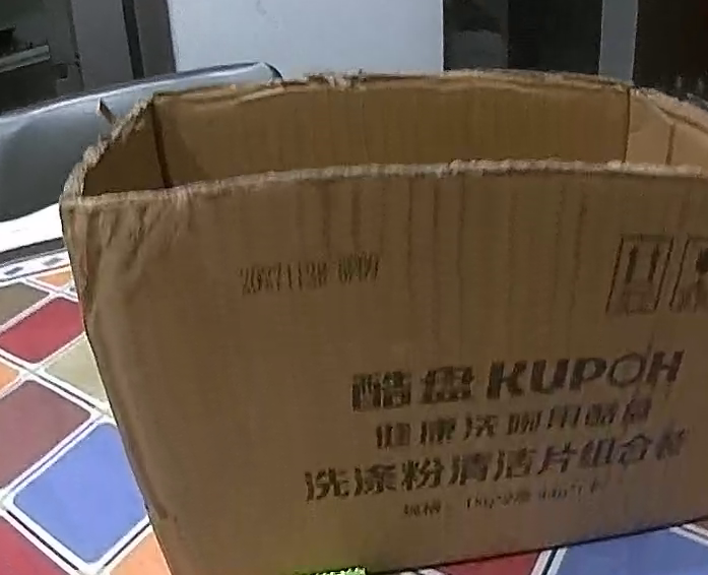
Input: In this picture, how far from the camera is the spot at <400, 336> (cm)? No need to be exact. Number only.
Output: 16
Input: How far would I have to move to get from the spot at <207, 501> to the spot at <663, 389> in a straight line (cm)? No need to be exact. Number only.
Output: 15
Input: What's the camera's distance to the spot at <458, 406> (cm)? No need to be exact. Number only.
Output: 17
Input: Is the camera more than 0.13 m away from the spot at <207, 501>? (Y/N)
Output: Y
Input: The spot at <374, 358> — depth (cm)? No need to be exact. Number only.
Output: 16
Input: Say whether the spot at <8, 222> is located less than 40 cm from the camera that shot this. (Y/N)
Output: N
